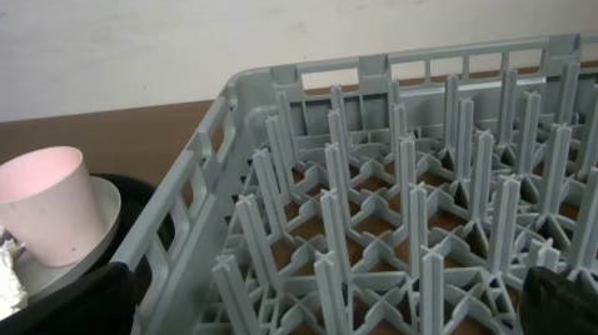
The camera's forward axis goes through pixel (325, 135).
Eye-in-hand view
> Estimate the smooth tapered pale-pink cup's position minus the fingertip point, component-wise along the camera axes x right, y down, z forward, in m.
[-0.216, 0.014, 0.206]
